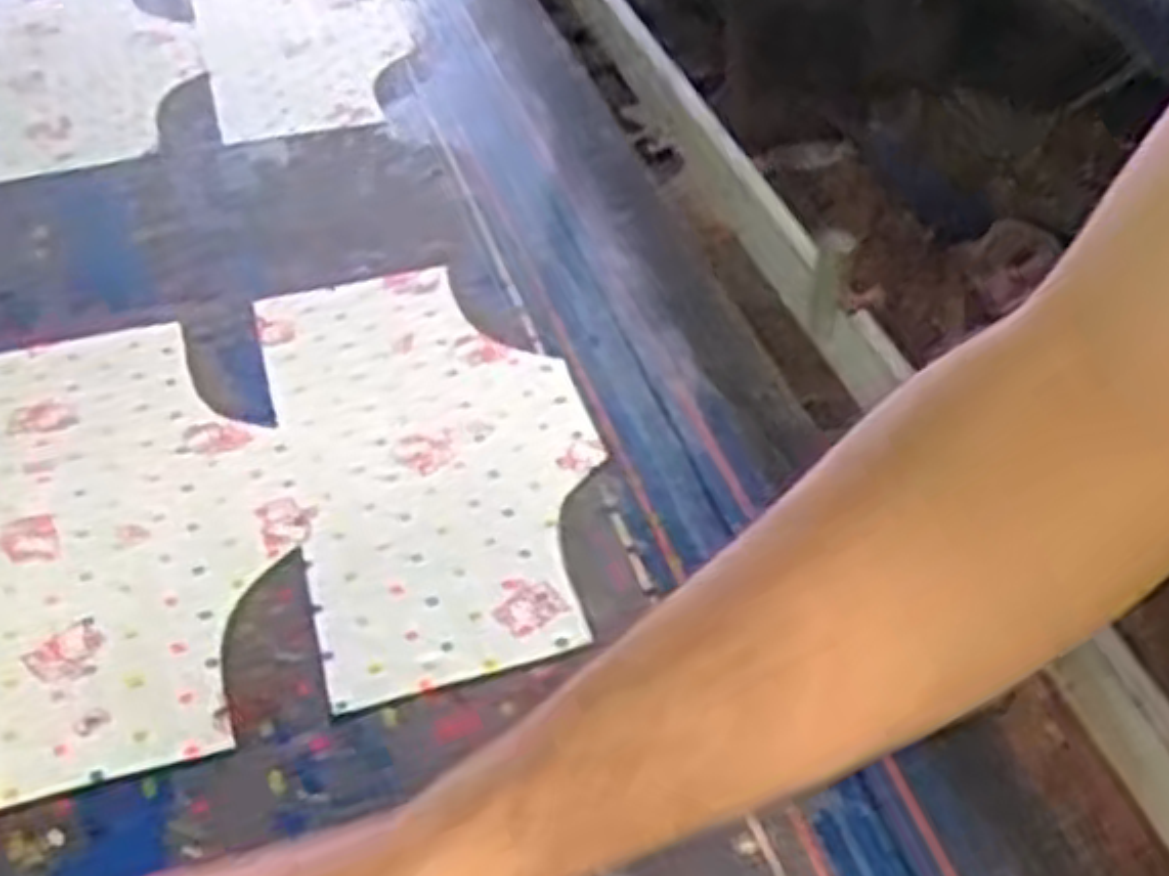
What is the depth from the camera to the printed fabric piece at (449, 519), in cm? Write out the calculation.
Edges: (407, 273), (486, 677)
Actual size across the line of sight ~ 21.0 cm
Size in pixels = sqrt((486 - 407)**2 + (677 - 273)**2) = 412 px
Focal length ~ 1440 px
Distance = focal length * actual size / size in pixels = 1440 * 21.0 / 412 = 73.4 cm
